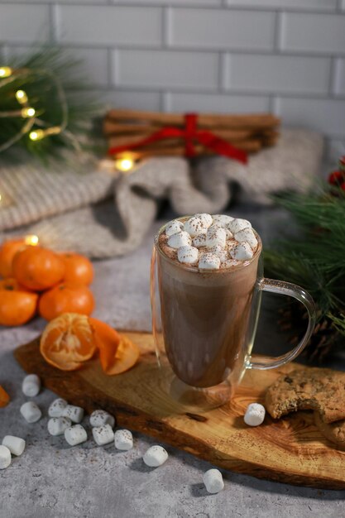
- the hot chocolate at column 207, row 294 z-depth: 79.8 centimeters.
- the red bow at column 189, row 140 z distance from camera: 114.6 centimeters.
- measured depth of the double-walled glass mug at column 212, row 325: 81.7 centimeters.
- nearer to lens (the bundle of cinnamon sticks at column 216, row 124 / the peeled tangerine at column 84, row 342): The peeled tangerine.
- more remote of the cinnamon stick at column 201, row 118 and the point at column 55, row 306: The cinnamon stick at column 201, row 118.
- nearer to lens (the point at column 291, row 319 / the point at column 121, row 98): The point at column 291, row 319.
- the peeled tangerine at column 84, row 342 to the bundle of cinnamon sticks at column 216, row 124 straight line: 36.0 centimeters.
